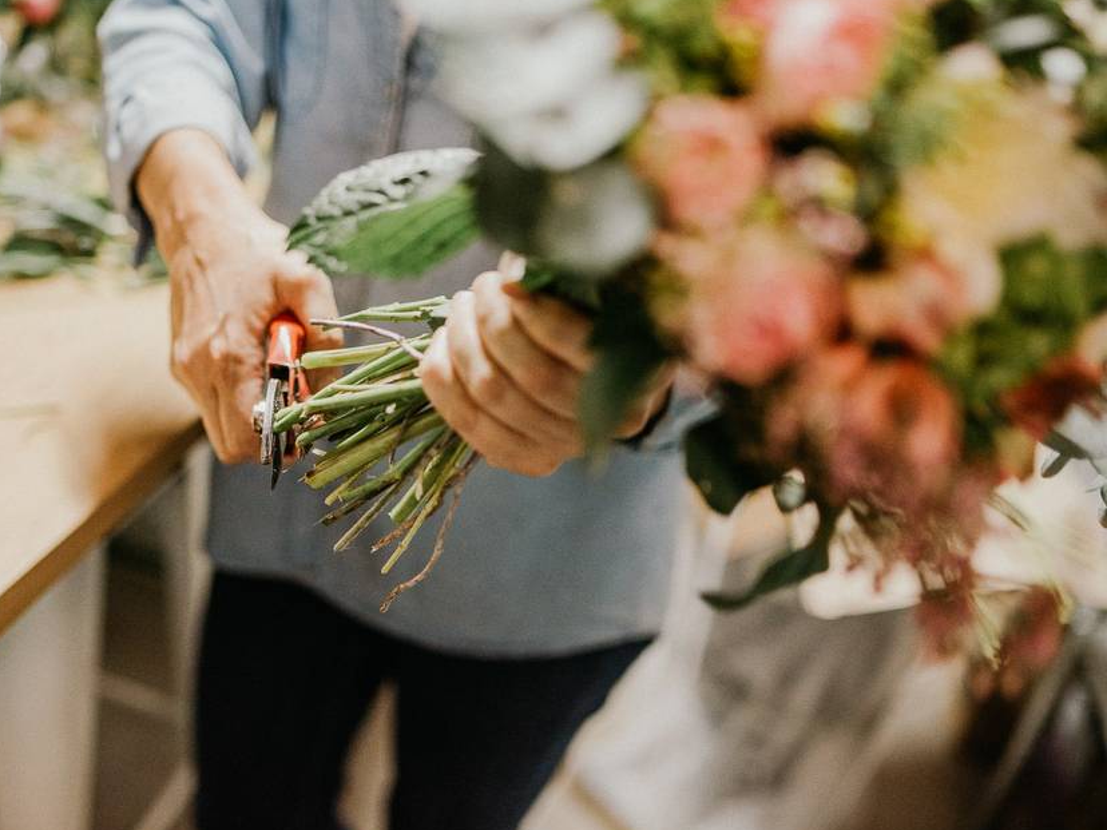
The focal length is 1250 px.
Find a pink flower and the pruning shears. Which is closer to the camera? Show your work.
Pink flower: at (871, 429), depth ≈ 39.4 cm
Pruning shears: at (281, 389), depth ≈ 64.9 cm
Compare the depths: 39.4 < 64.9
Answer: pink flower
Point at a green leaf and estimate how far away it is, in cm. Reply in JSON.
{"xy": [392, 215], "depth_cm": 52.6}
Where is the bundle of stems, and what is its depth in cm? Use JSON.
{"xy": [381, 436], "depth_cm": 59.9}
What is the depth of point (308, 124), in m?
0.764
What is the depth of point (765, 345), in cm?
38.7
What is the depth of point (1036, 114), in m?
0.394
